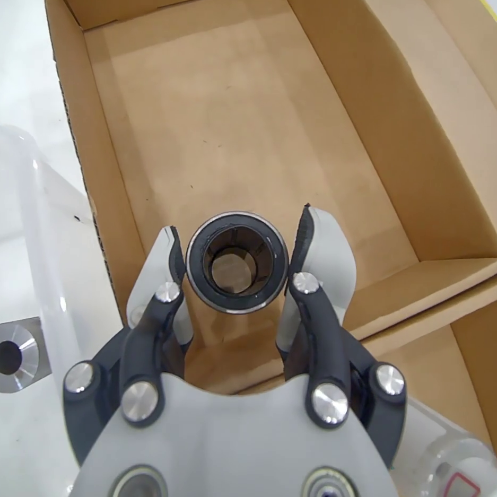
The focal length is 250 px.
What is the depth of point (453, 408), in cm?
18.0
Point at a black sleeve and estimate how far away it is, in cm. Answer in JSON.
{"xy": [235, 302], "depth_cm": 11.6}
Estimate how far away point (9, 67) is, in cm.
22.3
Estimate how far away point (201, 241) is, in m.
0.122
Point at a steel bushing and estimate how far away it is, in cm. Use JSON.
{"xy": [9, 355], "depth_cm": 13.3}
